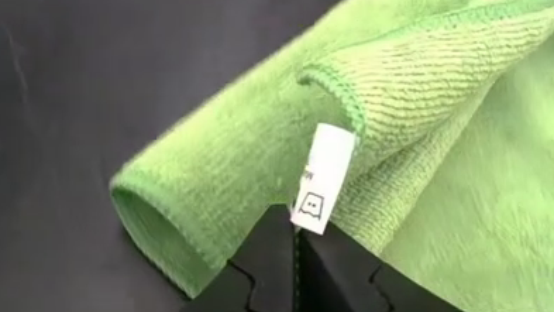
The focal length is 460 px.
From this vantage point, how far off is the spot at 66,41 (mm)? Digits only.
167

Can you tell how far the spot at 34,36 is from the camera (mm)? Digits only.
166

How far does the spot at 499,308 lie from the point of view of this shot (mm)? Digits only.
152

